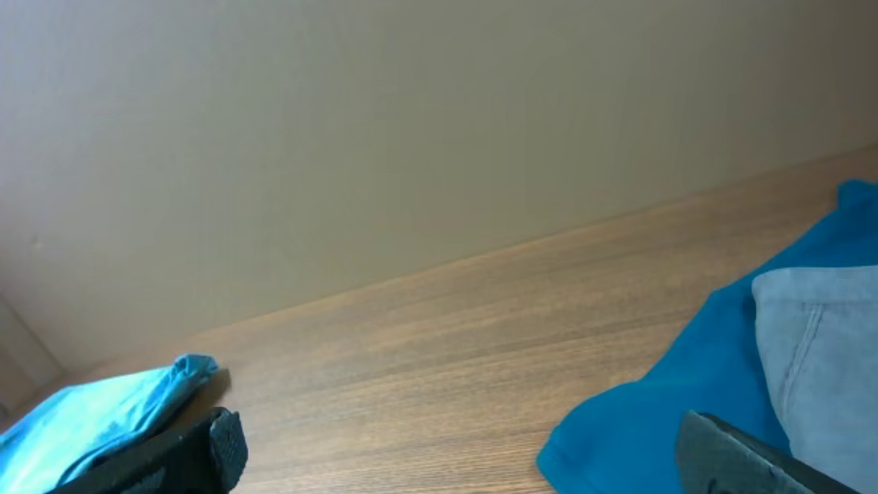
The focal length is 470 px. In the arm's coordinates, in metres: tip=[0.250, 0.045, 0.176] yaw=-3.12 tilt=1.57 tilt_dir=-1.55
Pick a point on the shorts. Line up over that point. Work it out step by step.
Shorts: pixel (856, 349)
Where the gripper would land: below the image
Gap right in the image ≈ 0.175 m
Gap up in the image ≈ 0.142 m
Image right, in the arm's axes = (cos(yaw), sin(yaw)) = (cos(-3.12), sin(-3.12)) = (-1.000, -0.022)
Image up, in the arm's axes = (-sin(yaw), cos(yaw)) = (0.022, -1.000)
Move = gap right × image right + gap up × image up = 0.175 × (-1.000, -0.022) + 0.142 × (0.022, -1.000) = (-0.172, -0.146) m
New position = tip + move = (0.250, 0.045) + (-0.172, -0.146) = (0.078, -0.101) m
Distance to move = √((-0.172)² + (-0.146)²) = 0.226 m
Lined up before moving (within 0.02 m)? 0.226 ≥ 0.02, so no
